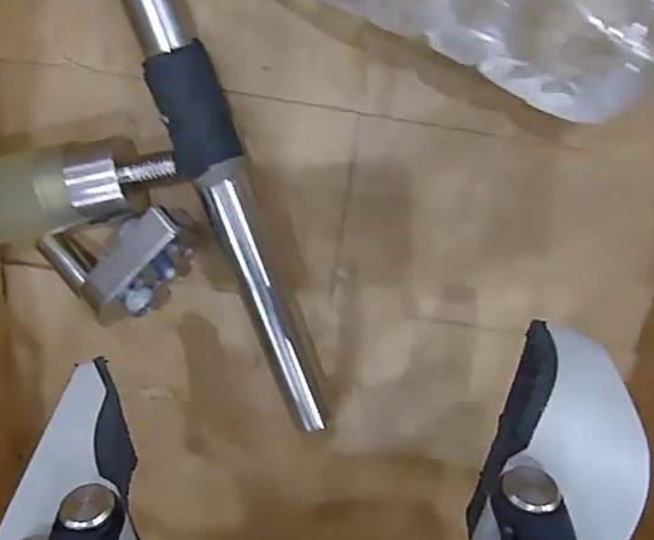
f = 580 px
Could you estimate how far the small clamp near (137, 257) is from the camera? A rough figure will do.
174 mm
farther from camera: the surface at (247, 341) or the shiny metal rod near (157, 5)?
the surface at (247, 341)
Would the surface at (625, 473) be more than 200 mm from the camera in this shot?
no
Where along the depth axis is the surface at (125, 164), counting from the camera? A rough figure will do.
172 mm
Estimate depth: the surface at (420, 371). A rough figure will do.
199 mm
